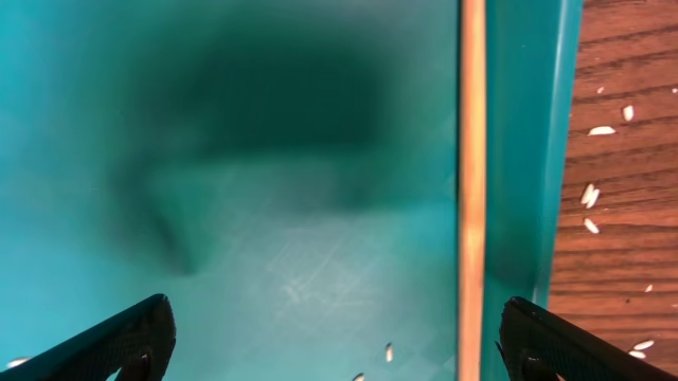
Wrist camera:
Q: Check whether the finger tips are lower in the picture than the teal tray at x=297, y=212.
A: Yes.
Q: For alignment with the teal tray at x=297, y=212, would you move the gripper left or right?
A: left
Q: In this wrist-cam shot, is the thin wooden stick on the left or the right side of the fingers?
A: right
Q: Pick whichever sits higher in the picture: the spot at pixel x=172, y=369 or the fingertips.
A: The fingertips.
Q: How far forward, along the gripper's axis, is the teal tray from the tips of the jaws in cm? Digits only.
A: 1.9
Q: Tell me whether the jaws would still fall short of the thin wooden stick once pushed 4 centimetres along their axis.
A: No.
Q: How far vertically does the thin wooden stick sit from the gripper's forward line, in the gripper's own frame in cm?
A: 3.2 up
